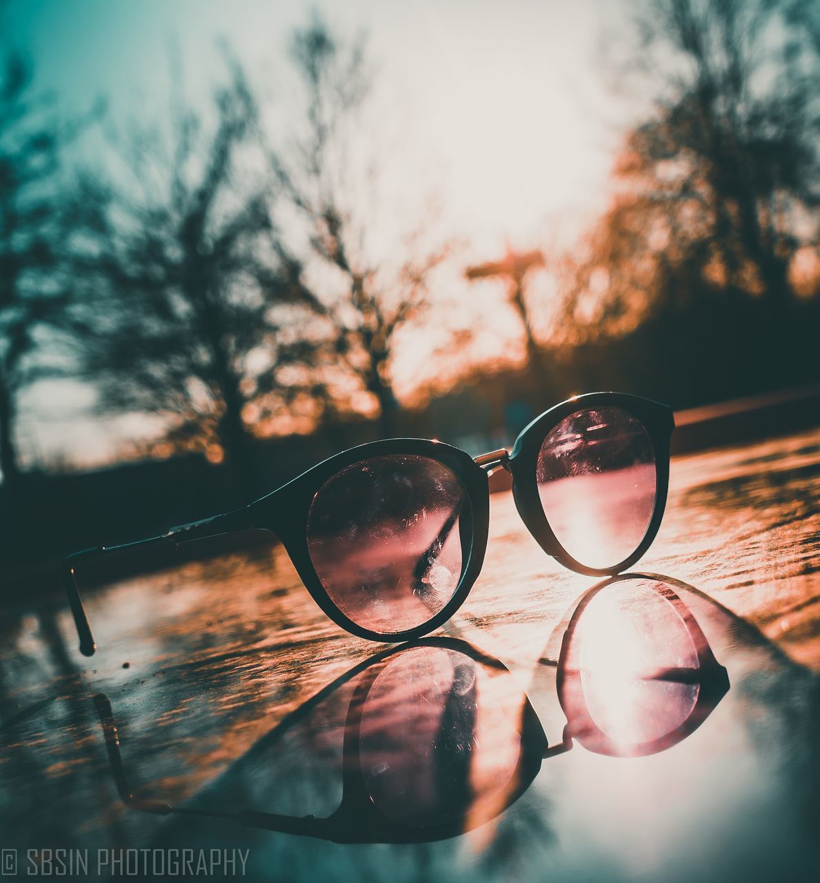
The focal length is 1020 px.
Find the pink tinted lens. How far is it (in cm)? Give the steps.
Location: (390, 541)
Edge pixels: (372, 630), (407, 456)
Size in the image = √((407 − 372)² + (630 − 456)²) = 177 px
Actual size ≈ 4.5 cm
Depth = focal length × actual size / size in the image = 1020 × 4.5 / 177 = 25.9 cm
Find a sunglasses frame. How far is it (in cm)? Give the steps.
Location: (474, 480)
Edge pixels: (68, 586), (668, 454)
Size in the image = √((668 − 68)² + (586 − 454)²) = 614 px
Actual size ≈ 15.9 cm
Depth = focal length × actual size / size in the image = 1020 × 15.9 / 614 = 26.4 cm
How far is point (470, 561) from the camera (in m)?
0.26
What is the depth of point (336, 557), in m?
0.26
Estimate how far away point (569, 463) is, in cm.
28.4
